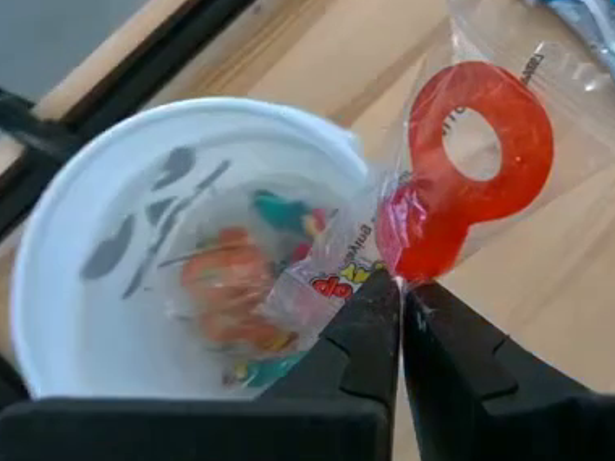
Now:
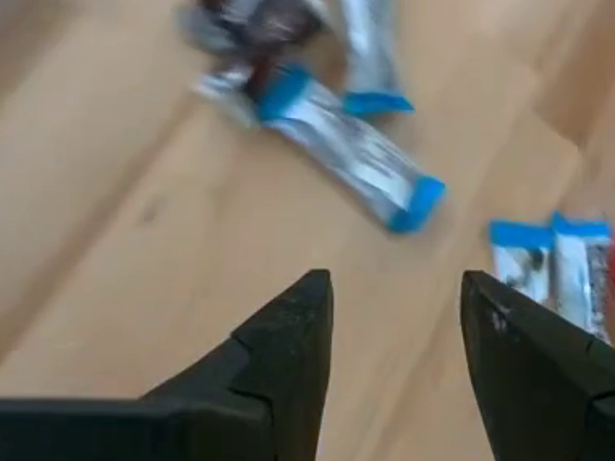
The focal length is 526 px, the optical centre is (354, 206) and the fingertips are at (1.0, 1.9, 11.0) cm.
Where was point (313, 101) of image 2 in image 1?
out of view
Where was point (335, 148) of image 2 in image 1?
[600, 25]
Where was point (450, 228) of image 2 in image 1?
out of view
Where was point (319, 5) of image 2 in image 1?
out of view
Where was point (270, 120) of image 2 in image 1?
out of view
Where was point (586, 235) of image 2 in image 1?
out of view
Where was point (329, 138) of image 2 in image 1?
[597, 16]
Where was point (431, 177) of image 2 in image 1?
out of view
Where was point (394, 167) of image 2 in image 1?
out of view
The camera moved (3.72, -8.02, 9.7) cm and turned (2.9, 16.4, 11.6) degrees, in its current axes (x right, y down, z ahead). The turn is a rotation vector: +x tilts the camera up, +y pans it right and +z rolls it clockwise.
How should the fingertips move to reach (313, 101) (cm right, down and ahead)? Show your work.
Match in image 1: out of view, so can't triangulate
Depth ≈ 23.7 cm
Right of the camera = (x - centre x) * depth / focal length = (313 - 354) * 23.7 / 526 = -1.8 cm
Down from the camera = (y - centre y) * depth / focal length = (101 - 206) * 23.7 / 526 = -4.7 cm
Offset = (right, down, depth) - fingertips = (-1.8, -4.7, 23.7) - (1.0, 1.9, 11.0) = (-2.8, -6.6, 12.7) cm
If I closed now, would that point be between the fingertips? no
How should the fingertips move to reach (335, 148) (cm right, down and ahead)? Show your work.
Match in image 1: (600, 25)
Lens distortion: small
Without the rotation = (600, 25) rotated by (-2.9, -16.4, -11.6) degrees = (399, 40)
Parallax in y = 40 - 148 = -108 px
Pixels from centre = 40 - 206 = -166 px
Depth = (focal length * move down - pixels from centre * move ahead) / parallax = (526 * (-8.02) - (-166) * 9.7) / (-108) = (-4218.52 - (-1610.2)) / (-108) = -2608.32 / (-108) = 24.2 cm
Right of the camera = (x - centre x) * depth / focal length = (335 - 354) * 24.2 / 526 = -0.9 cm
Down from the camera = (y - centre y) * depth / focal length = (148 - 206) * 24.2 / 526 = -2.7 cm
Offset = (right, down, depth) - fingertips = (-0.9, -2.7, 24.2) - (1.0, 1.9, 11.0) = (-1.9, -4.6, 13.2) cm
If I closed now, would that point be between the fingertips? no
